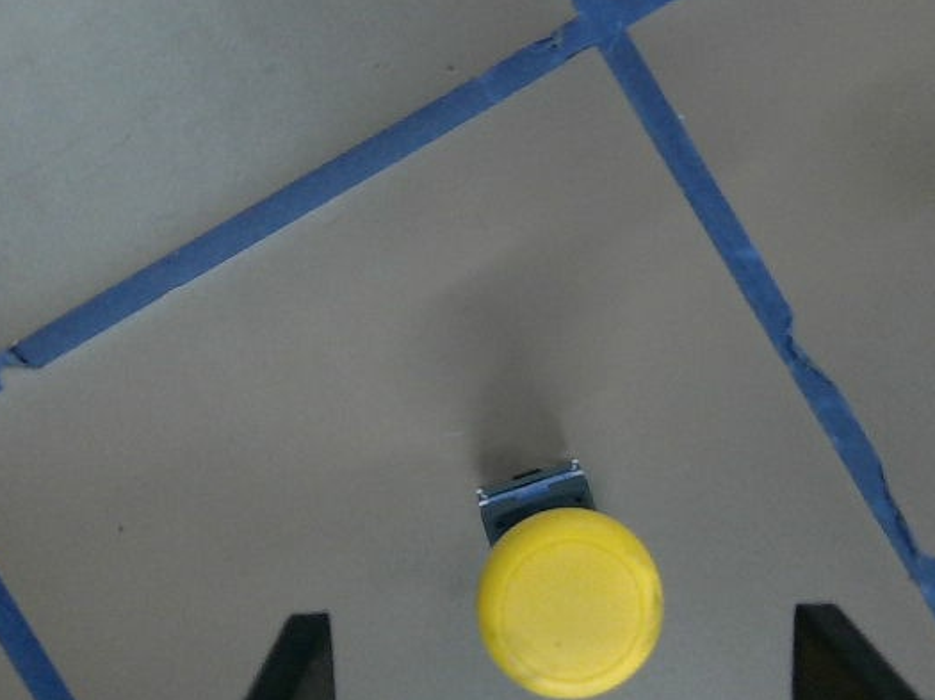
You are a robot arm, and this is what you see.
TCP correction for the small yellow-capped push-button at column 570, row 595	3 millimetres right and 3 millimetres up
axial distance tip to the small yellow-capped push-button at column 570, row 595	13 millimetres
